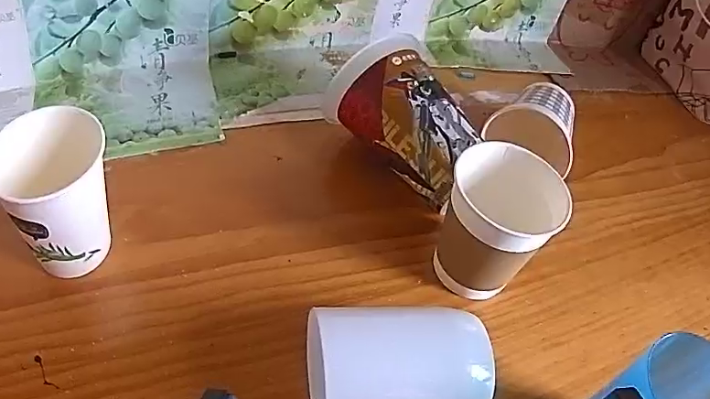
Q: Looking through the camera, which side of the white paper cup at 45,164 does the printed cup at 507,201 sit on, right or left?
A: right
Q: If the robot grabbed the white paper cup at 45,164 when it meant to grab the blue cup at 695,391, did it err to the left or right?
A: left
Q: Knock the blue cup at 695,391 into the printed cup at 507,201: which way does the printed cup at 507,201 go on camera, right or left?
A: left
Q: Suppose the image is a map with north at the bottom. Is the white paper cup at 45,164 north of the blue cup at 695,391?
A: no
